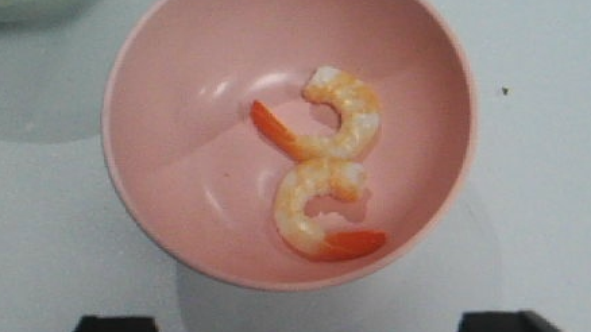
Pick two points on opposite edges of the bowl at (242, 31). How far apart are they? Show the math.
Real size: about 13.2 cm
Edge pixels: (103, 120), (475, 120)
Apparent size = 475 - 103 = 372 px
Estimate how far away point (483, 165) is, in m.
0.292
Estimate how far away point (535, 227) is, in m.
0.282
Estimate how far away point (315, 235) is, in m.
0.262
